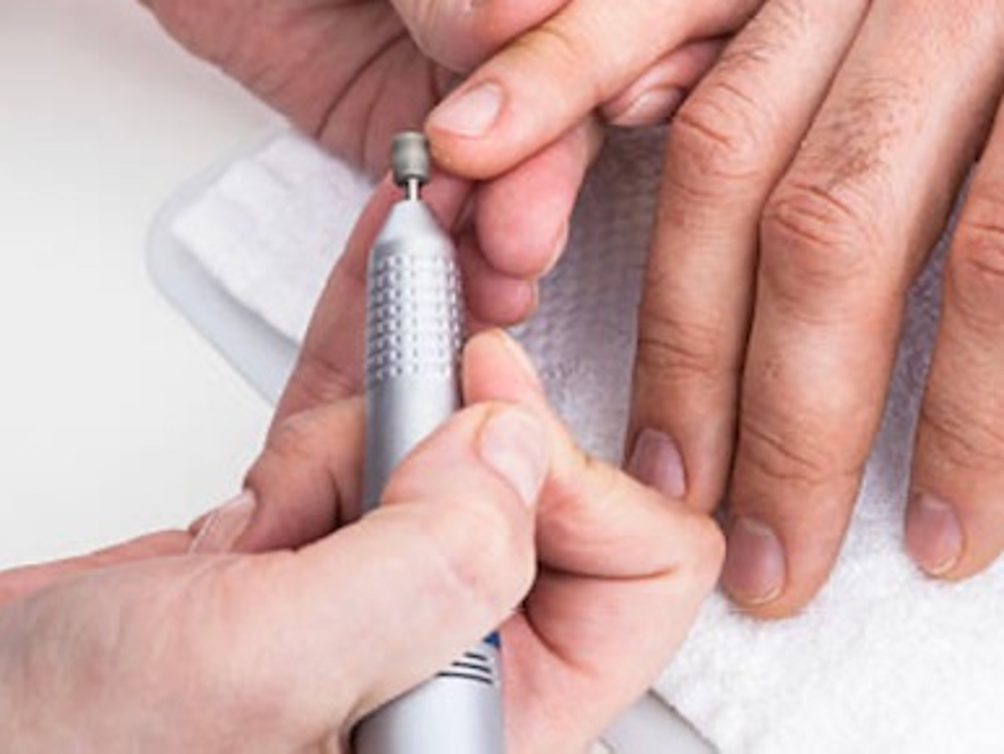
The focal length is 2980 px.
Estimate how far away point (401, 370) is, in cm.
46.5
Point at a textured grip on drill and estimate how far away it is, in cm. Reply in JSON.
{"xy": [412, 318], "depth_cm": 46.8}
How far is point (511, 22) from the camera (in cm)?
53.4
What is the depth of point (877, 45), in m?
0.540
